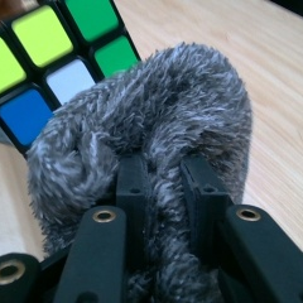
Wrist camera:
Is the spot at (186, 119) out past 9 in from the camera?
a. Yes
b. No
b
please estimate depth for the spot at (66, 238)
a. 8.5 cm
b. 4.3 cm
a
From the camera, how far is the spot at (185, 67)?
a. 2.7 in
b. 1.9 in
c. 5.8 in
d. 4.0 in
d
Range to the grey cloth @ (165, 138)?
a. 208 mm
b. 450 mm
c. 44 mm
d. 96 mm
d
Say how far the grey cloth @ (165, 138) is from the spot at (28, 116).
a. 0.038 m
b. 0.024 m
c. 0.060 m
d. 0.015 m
c
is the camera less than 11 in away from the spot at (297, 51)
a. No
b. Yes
a
